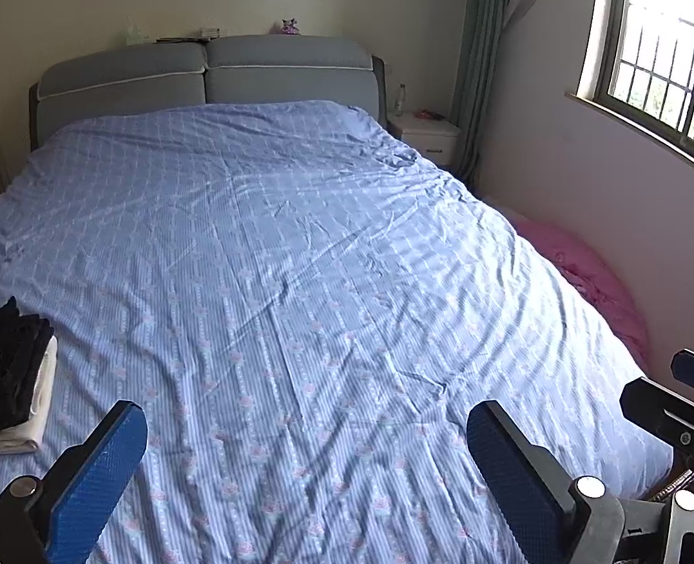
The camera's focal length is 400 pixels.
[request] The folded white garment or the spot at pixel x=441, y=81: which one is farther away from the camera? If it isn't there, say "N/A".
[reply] The spot at pixel x=441, y=81.
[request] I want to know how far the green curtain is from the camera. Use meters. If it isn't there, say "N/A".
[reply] 1.77 m.
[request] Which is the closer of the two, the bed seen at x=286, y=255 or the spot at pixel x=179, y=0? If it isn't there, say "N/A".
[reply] The bed seen at x=286, y=255.
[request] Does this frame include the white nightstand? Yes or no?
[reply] Yes.
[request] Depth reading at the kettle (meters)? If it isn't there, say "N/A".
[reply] N/A
